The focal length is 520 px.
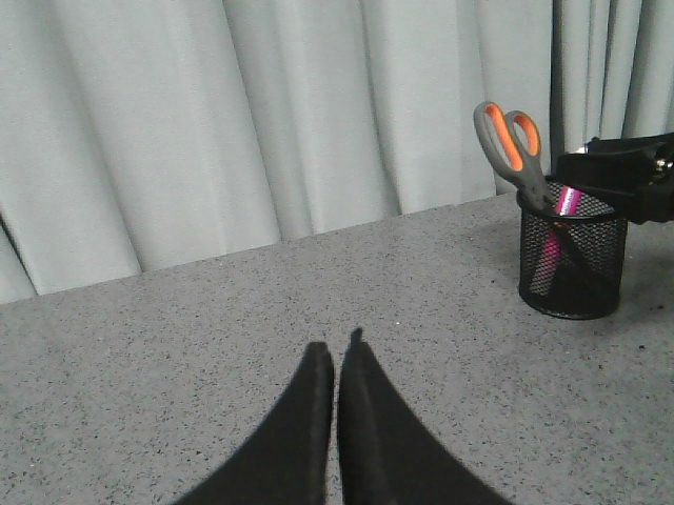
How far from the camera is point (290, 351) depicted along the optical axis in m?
0.432

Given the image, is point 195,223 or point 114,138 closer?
point 114,138

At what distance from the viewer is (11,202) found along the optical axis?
50.0 centimetres

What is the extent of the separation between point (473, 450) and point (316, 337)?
163 millimetres

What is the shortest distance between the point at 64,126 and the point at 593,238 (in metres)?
0.472

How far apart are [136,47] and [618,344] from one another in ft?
1.625

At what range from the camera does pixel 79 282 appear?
55.8 cm

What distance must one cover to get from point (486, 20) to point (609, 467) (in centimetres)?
48.3

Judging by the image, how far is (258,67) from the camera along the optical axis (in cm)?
54.2

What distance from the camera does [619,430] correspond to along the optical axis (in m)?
0.334

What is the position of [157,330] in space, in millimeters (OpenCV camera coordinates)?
(-165, 91, 477)

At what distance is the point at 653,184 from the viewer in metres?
0.349

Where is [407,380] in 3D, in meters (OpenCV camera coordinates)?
(0.052, 0.112, 0.391)

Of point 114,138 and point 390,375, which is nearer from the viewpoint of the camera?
point 390,375

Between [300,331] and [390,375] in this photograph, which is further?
[300,331]

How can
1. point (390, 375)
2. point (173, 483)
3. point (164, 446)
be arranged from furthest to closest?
1. point (390, 375)
2. point (164, 446)
3. point (173, 483)

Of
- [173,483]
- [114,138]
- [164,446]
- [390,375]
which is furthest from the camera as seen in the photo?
[114,138]

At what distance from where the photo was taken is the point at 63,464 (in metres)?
0.353

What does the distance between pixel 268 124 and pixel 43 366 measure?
316mm

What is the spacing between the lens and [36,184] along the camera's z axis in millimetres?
500

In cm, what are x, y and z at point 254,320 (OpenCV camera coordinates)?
(-7.6, 8.2, 47.7)

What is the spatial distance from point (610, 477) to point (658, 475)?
0.028m

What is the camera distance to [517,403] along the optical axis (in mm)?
361
